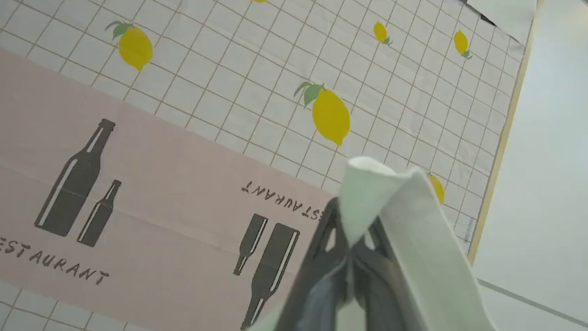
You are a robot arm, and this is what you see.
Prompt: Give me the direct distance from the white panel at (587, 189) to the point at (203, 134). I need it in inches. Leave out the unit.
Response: 38

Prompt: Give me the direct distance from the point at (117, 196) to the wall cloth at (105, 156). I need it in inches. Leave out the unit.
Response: 3

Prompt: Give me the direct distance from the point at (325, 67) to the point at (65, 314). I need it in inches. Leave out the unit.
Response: 24

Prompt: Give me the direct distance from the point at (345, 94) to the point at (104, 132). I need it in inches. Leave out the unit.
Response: 17

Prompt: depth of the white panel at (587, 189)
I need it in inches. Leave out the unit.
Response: 32

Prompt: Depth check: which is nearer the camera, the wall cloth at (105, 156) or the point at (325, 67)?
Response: wall cloth at (105, 156)

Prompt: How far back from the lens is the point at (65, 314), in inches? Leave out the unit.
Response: 21

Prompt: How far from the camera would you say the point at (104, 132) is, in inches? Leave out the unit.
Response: 23

